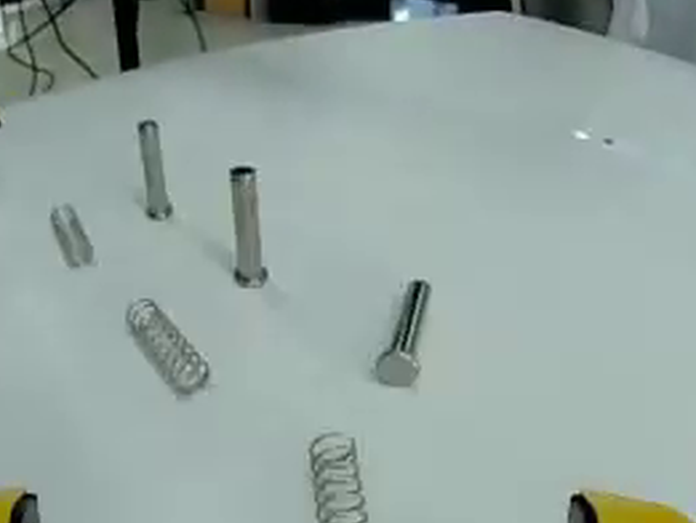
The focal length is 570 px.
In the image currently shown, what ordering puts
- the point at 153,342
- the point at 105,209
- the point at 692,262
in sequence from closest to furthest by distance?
the point at 153,342
the point at 692,262
the point at 105,209

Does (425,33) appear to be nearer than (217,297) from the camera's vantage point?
No

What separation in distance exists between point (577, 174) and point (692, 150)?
182 mm

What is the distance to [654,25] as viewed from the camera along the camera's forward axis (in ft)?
3.088

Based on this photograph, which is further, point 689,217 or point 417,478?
point 689,217

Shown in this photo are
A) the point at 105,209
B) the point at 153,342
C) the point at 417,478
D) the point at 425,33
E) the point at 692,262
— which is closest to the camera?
the point at 417,478

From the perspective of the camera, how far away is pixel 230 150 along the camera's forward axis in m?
0.419

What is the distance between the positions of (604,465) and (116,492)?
0.173 metres

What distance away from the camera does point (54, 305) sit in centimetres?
25.3

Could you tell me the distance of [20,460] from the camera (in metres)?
0.174

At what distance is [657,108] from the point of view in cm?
58.3

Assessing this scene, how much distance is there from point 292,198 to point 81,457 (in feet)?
0.705

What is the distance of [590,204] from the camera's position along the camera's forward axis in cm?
36.0

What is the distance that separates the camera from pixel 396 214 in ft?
1.105

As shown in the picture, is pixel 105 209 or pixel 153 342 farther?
pixel 105 209

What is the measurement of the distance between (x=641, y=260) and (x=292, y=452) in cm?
23.3

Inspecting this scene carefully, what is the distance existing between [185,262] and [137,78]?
0.434 m

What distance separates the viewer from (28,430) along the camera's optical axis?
0.612 feet

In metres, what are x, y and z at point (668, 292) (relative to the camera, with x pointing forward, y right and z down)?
(0.276, 0.177, 0.017)

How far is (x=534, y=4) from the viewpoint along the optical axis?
167.3 centimetres

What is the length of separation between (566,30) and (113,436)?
1115 millimetres

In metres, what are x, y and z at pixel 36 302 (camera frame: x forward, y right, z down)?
(0.254, -0.156, 0.021)

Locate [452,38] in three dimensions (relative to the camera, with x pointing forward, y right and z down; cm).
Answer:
(82.8, 16.9, -34.6)
